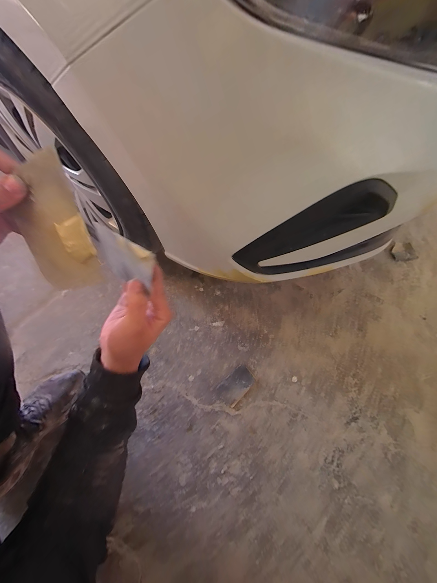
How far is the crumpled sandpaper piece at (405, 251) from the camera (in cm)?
89.4
